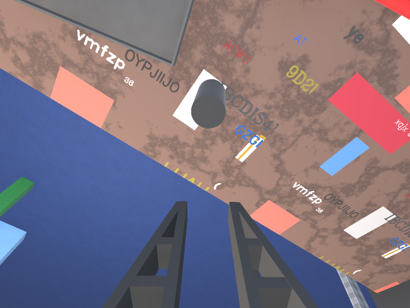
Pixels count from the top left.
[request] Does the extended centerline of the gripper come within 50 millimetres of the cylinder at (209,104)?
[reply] yes
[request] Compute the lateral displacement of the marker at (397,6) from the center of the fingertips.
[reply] 148 millimetres right
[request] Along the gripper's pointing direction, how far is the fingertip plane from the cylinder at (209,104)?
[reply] 89 millimetres
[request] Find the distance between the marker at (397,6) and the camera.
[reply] 170 millimetres
